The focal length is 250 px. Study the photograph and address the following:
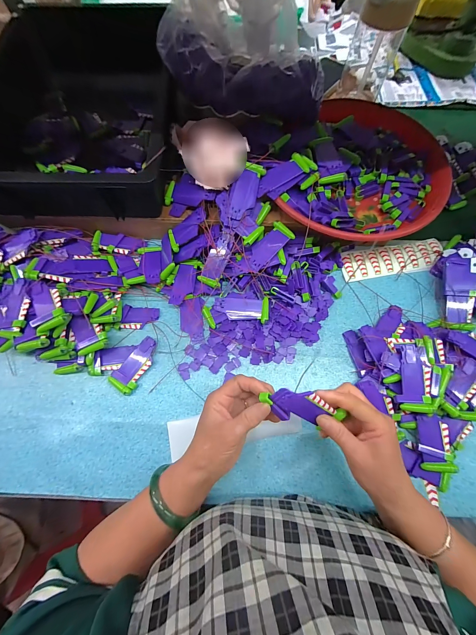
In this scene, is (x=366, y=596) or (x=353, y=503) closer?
(x=366, y=596)

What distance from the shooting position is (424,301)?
426mm

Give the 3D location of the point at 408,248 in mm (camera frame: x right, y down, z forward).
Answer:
(318, -128, 458)

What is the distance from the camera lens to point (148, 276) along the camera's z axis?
41.3cm

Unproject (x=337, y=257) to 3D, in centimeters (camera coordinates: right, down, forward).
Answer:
(17.9, -10.8, 44.3)

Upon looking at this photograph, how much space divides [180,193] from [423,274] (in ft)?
1.497

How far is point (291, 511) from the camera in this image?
268mm

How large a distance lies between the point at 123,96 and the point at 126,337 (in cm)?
52.6

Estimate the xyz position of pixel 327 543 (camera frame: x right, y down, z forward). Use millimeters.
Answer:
(83, 210, 228)

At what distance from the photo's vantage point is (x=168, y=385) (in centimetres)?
38.8

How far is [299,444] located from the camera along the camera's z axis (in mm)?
361

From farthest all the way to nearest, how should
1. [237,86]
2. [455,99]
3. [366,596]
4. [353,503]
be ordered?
[455,99], [237,86], [353,503], [366,596]

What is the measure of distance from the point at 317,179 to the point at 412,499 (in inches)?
17.17

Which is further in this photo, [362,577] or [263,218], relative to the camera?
[263,218]

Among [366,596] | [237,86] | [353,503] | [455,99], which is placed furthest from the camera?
[455,99]

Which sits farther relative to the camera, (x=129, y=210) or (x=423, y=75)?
(x=423, y=75)

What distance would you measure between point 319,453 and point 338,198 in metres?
0.401

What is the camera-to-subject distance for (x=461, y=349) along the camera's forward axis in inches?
14.90

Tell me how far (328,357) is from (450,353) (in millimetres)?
185

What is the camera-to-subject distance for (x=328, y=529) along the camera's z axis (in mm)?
244

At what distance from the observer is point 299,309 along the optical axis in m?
0.413

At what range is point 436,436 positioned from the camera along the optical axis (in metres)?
0.341

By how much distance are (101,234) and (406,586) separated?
0.591 meters
